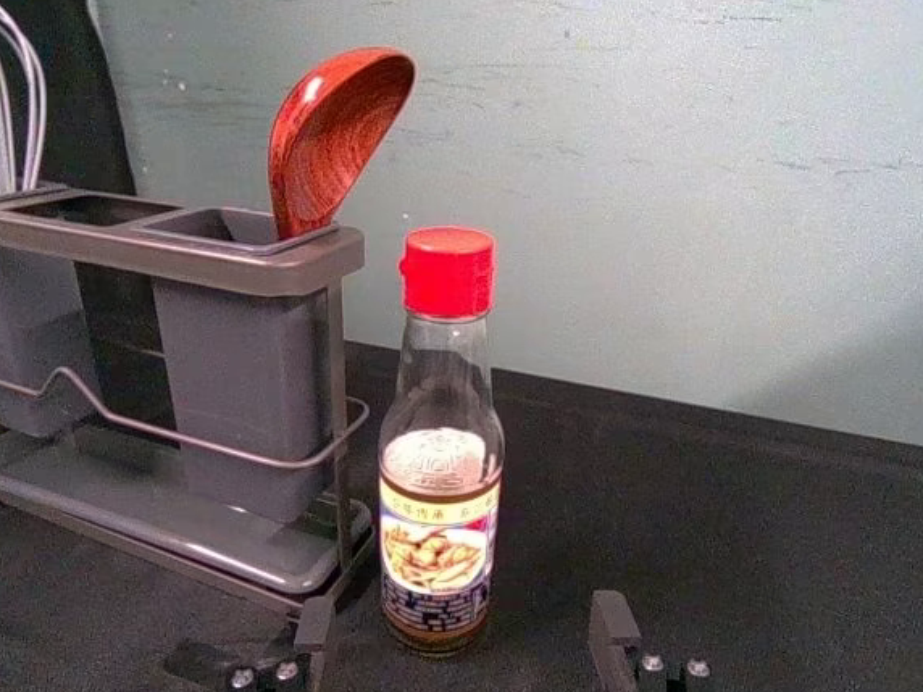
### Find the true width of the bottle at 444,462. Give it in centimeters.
about 4.6 centimeters

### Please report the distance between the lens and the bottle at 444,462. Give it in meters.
about 0.224 meters

